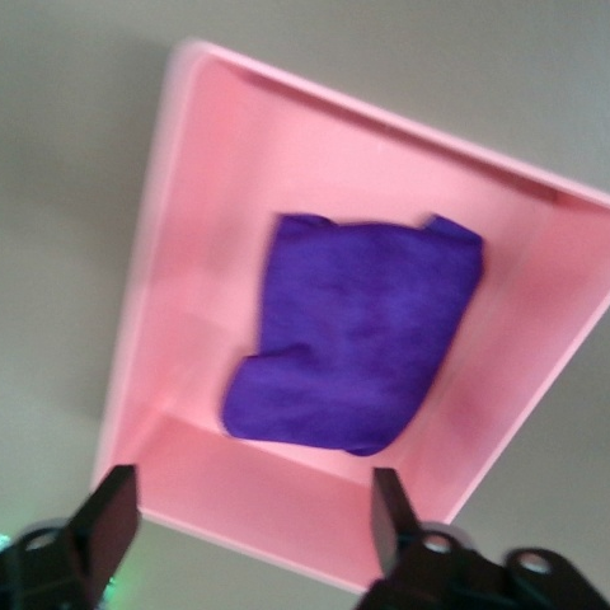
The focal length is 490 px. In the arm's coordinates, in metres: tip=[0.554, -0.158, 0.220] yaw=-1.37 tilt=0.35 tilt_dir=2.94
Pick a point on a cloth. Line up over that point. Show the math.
Cloth: pixel (366, 299)
Spot straight below the gripper: (314, 267)
Error right in the image ≈ 0.039 m
Error up in the image ≈ -0.021 m
Image right, in the arm's axes = (cos(yaw), sin(yaw)) = (cos(-1.37), sin(-1.37)) = (0.199, -0.980)
Image up, in the arm's axes = (-sin(yaw), cos(yaw)) = (0.980, 0.199)
Move = error right × image right + error up × image up = 0.039 × (0.199, -0.980) + (-0.021) × (0.980, 0.199) = (-0.013, -0.042) m
Target = tip + move = (0.554, -0.158) + (-0.013, -0.042) = (0.541, -0.200) m
Length of the move = √((-0.013)² + (-0.042)²) = 0.044 m
Lined up before the move (within 0.02 m)? 0.044 ≥ 0.02, so no
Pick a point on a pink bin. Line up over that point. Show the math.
Pink bin: pixel (258, 142)
Spot straight below the gripper: (314, 267)
Error right in the image ≈ -0.040 m
Error up in the image ≈ 0.084 m
Image right, in the arm's axes = (cos(yaw), sin(yaw)) = (cos(-1.37), sin(-1.37)) = (0.199, -0.980)
Image up, in the arm's axes = (-sin(yaw), cos(yaw)) = (0.980, 0.199)
Move = error right × image right + error up × image up = -0.040 × (0.199, -0.980) + 0.084 × (0.980, 0.199) = (0.074, 0.056) m
Target = tip + move = (0.554, -0.158) + (0.074, 0.056) = (0.628, -0.102) m
Length of the move = √(0.074² + 0.056²) = 0.093 m
Lined up before the move (within 0.02 m)? 0.093 ≥ 0.02, so no
